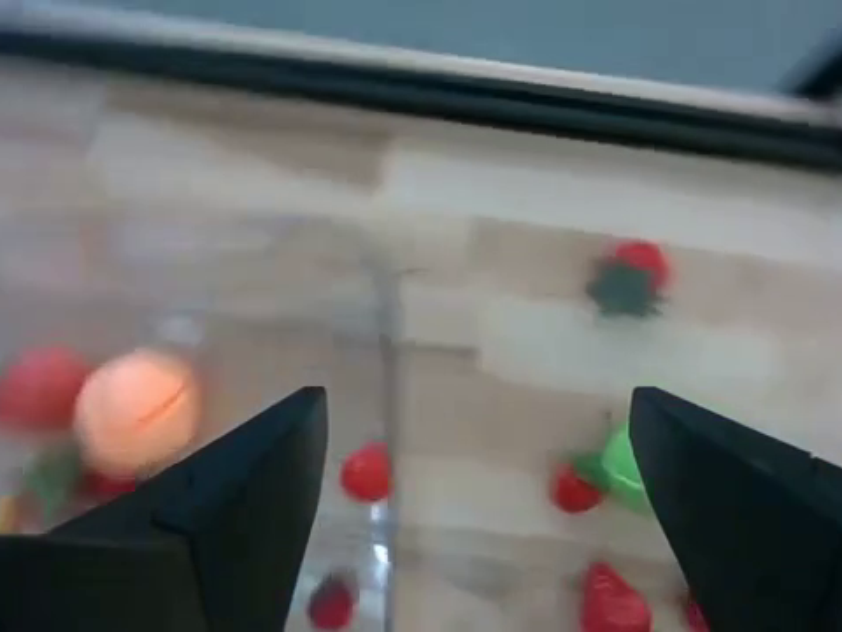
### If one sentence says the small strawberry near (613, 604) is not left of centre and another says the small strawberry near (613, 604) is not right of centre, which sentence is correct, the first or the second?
The first

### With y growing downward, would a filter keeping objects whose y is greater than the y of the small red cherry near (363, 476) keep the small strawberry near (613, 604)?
Yes

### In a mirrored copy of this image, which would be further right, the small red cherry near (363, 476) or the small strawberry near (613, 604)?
The small red cherry

